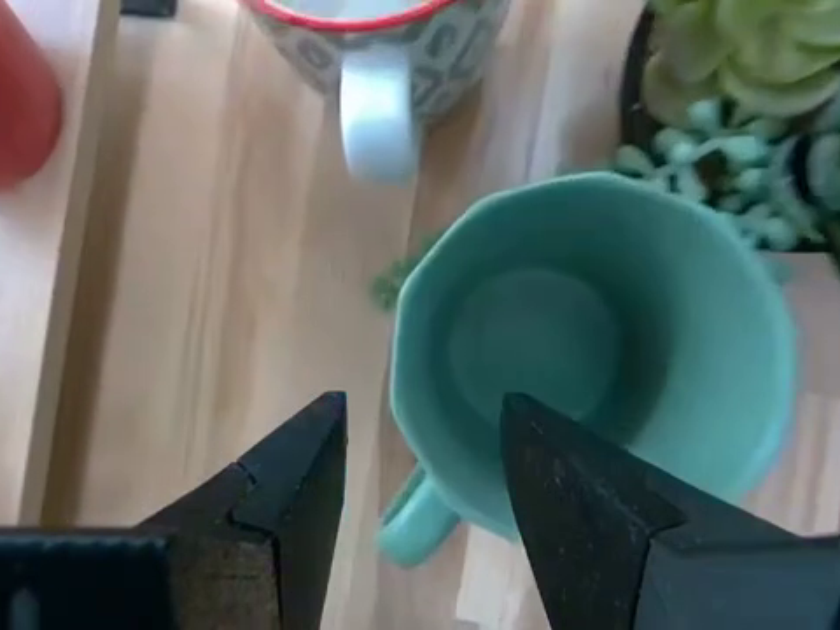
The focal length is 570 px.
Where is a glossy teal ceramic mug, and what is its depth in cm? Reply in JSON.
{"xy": [597, 350], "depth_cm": 21.4}
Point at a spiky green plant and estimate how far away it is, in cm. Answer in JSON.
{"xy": [797, 88], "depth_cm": 13.9}
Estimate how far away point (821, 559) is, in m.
0.041
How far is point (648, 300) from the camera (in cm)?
17.7
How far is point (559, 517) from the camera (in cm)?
8.1
